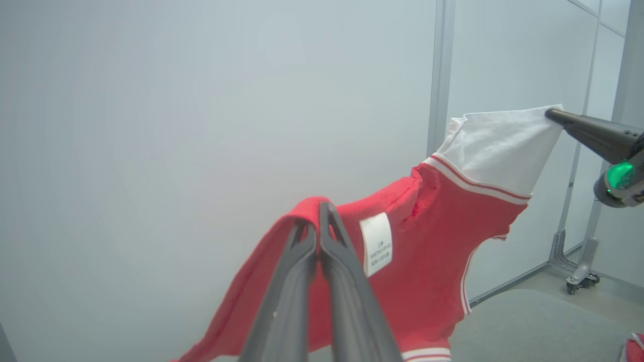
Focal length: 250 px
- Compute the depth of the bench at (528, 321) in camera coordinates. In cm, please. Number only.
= 51.2
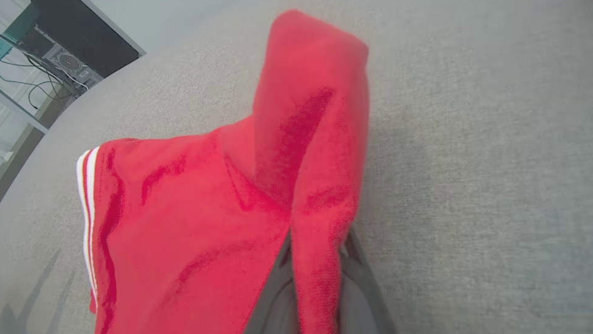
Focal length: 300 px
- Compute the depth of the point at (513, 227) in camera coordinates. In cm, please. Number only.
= 10.1
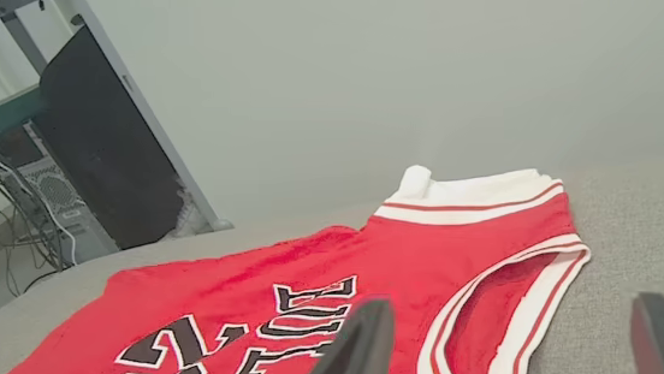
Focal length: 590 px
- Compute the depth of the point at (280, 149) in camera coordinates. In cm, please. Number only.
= 94.2
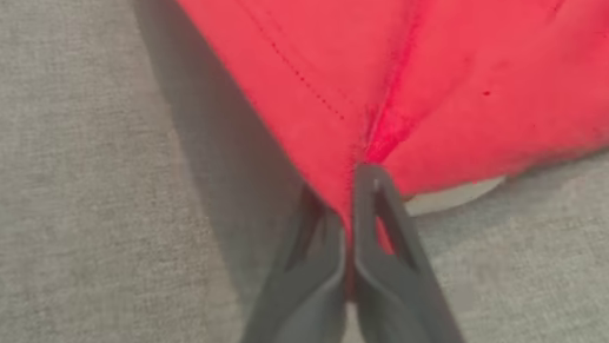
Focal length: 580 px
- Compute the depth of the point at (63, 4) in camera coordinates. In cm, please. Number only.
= 18.7
